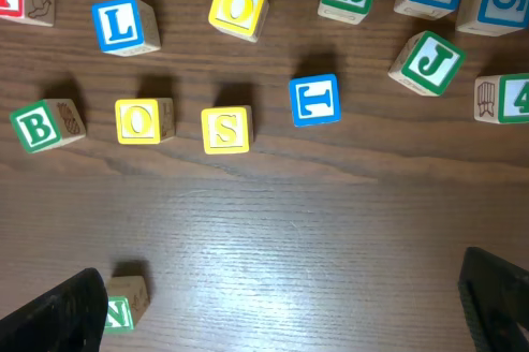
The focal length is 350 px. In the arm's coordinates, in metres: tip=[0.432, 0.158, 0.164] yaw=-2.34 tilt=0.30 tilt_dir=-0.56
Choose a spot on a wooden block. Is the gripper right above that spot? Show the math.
Wooden block: pixel (49, 128)
Where the gripper would land: (286, 175)
Error right in the picture ≈ -0.163 m
Error up in the picture ≈ 0.036 m
Picture right, in the arm's axes = (cos(yaw), sin(yaw)) = (cos(-2.34), sin(-2.34)) = (-0.696, -0.718)
Picture up, in the arm's axes = (-sin(yaw), cos(yaw)) = (0.718, -0.696)
Move = error right × picture right + error up × picture up = -0.163 × (-0.696, -0.718) + 0.036 × (0.718, -0.696) = (0.139, 0.092) m
Target = tip + move = (0.432, 0.158) + (0.139, 0.092) = (0.571, 0.250) m
Distance to move = √(0.139² + 0.092²) = 0.167 m
Lined up (within 0.02 m)? 0.167 ≥ 0.02, so no
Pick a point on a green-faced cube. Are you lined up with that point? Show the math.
Green-faced cube: pixel (426, 67)
Where the gripper would land: (286, 175)
Error right in the picture ≈ 0.086 m
Error up in the picture ≈ 0.075 m
Picture right, in the arm's axes = (cos(yaw), sin(yaw)) = (cos(-2.34), sin(-2.34)) = (-0.696, -0.718)
Picture up, in the arm's axes = (-sin(yaw), cos(yaw)) = (0.718, -0.696)
Move = error right × picture right + error up × picture up = 0.086 × (-0.696, -0.718) + 0.075 × (0.718, -0.696) = (-0.006, -0.114) m
Target = tip + move = (0.432, 0.158) + (-0.006, -0.114) = (0.426, 0.044) m
Distance to move = √((-0.006)² + (-0.114)²) = 0.114 m
Lined up (within 0.02 m)? 0.114 ≥ 0.02, so no
